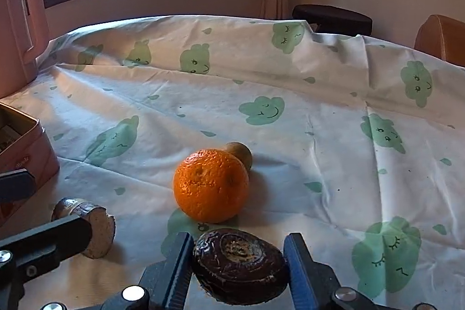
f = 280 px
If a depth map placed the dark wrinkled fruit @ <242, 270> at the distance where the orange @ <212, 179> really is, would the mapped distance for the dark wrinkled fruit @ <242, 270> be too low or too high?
too high
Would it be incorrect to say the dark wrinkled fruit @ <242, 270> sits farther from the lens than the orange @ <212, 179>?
yes
